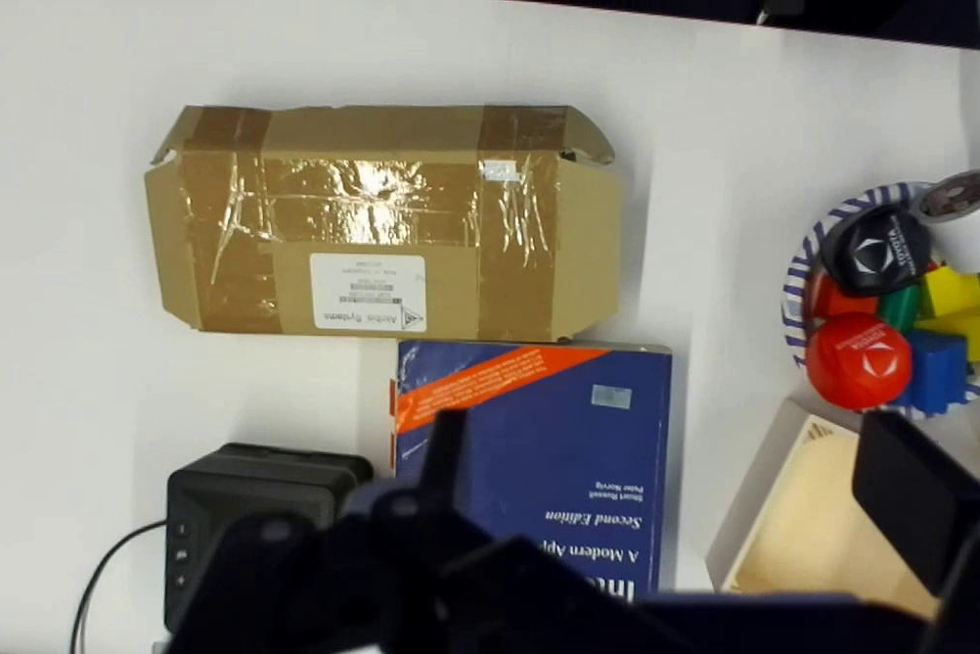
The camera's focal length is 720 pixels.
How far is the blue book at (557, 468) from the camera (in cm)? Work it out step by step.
Physical size ≈ 18.7 cm
Edge pixels: (395, 459), (664, 475)
Apparent size = √((664 - 395)² + (475 - 459)²) = 269 px
Distance from the camera = focal length · physical size / apparent size = 720 · 18.7 / 269 = 50.1 cm
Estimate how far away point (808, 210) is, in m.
0.492
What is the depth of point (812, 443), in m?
0.513
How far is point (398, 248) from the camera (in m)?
0.448
